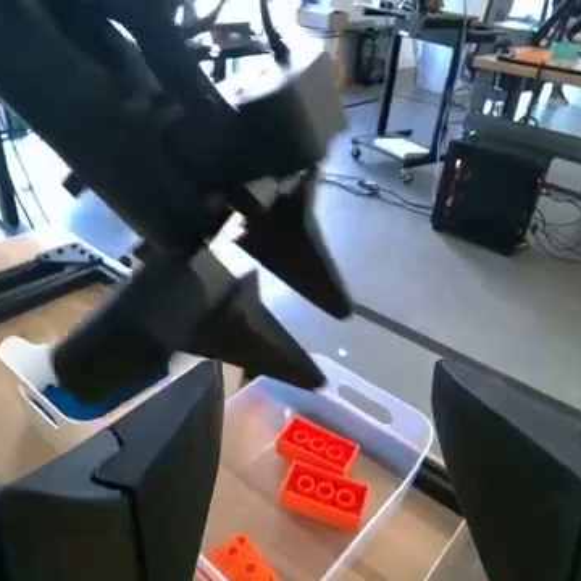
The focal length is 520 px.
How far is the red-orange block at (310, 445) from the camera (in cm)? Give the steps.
True span ≈ 6.7 cm
Endpoints: (282, 432), (353, 465)
Span in the image = √((353 − 282)² + (465 − 432)²) = 78 px
Distance from the camera = focal length × true span ÷ span in the image = 520 × 6.7 ÷ 78 = 44.7 cm
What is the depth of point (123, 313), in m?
0.20
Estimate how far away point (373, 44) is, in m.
5.58
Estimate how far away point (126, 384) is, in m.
0.20
